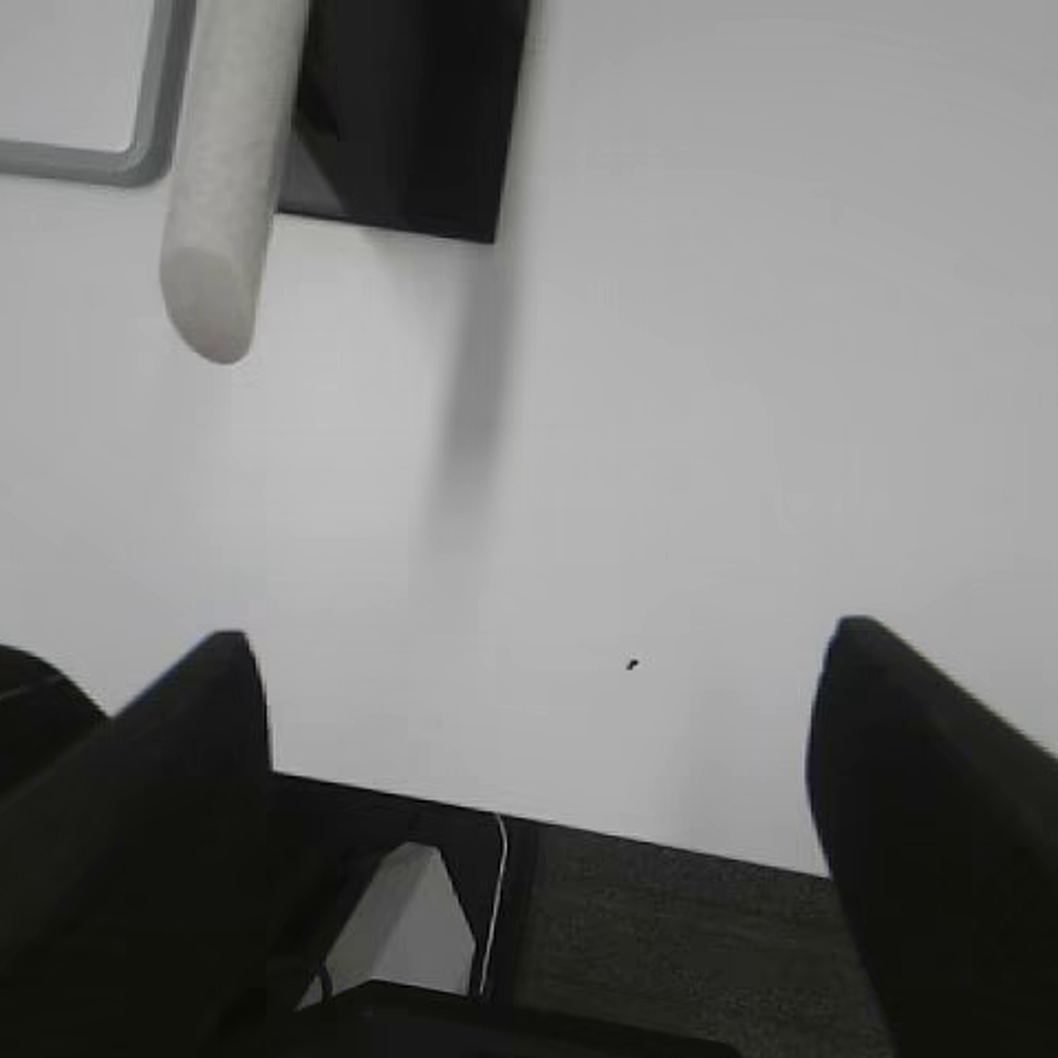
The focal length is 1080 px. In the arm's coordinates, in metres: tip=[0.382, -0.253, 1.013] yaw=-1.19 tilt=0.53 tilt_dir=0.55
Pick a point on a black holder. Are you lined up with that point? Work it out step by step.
Black holder: at (408, 82)
Spot straight below the gripper: (603, 634)
Gap right in the picture: about -0.055 m
Gap up in the picture: about 0.169 m
Picture right, in the arm's axes = (cos(yaw), sin(yaw)) = (cos(-1.19), sin(-1.19)) = (0.372, -0.928)
Picture up, in the arm's axes = (-sin(yaw), cos(yaw)) = (0.928, 0.372)
Move = gap right * picture right + gap up * picture up = -0.055 * (0.372, -0.928) + 0.169 * (0.928, 0.372) = (0.136, 0.114) m
Goal = tip + move = (0.382, -0.253) + (0.136, 0.114) = (0.518, -0.139) m
Distance to move = sqrt(0.136^2 + 0.114^2) = 0.177 m
Lined up (within 0.02 m)? 0.177 >= 0.02, so no
